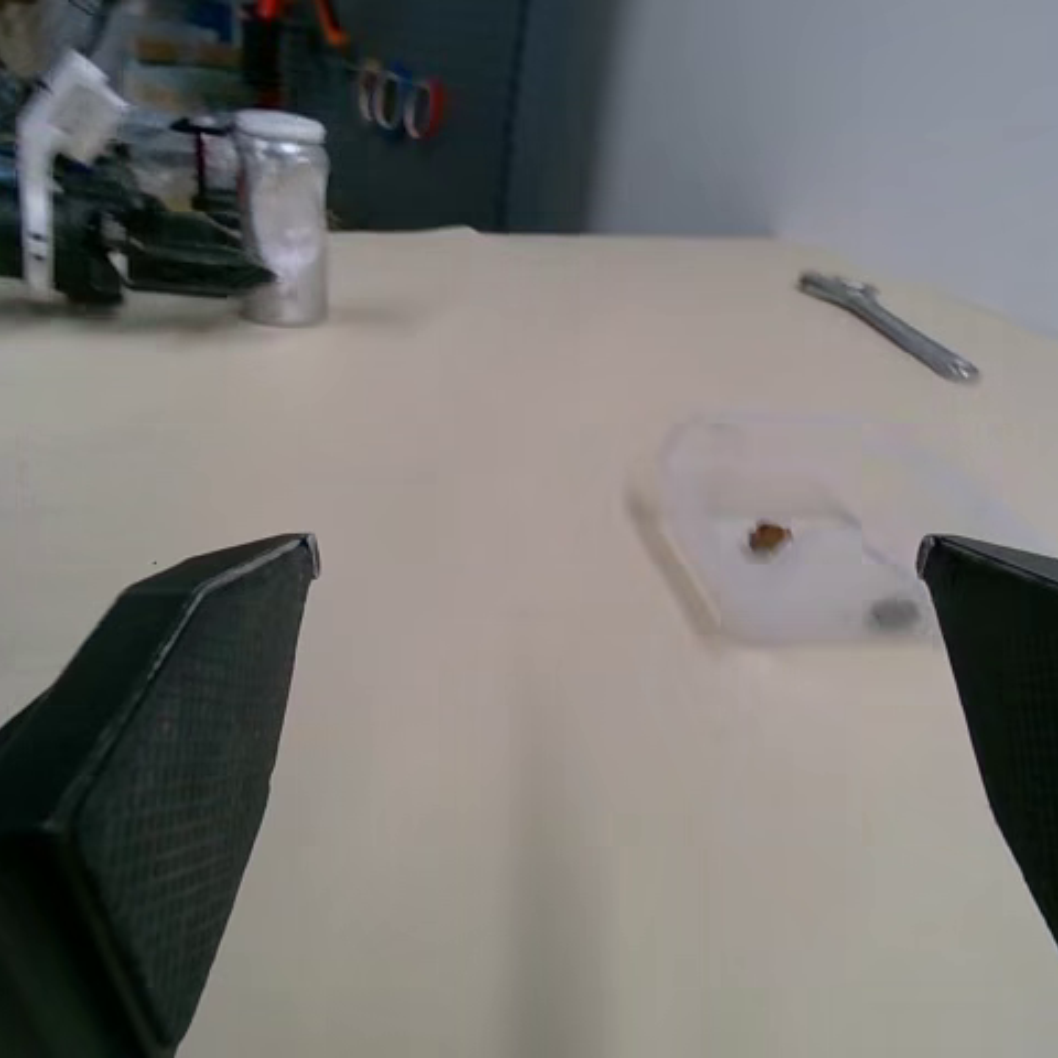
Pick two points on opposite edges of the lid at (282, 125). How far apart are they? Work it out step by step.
Physical size ≈ 4.3 cm
Edges: (237, 121), (324, 130)
Size in pixels = √((324 − 237)² + (130 − 121)²) = 87 px
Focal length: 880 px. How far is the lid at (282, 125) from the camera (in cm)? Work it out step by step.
Distance = focal length × physical size ÷ size in pixels = 880 × 4.3 ÷ 87 = 43.5 cm
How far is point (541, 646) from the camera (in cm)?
28.1
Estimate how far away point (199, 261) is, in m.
0.45
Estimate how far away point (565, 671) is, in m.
0.27
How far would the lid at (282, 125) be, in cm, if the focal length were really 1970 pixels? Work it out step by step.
Distance = focal length × physical size ÷ size in pixels = 1970 × 4.3 ÷ 87 = 97.4 cm
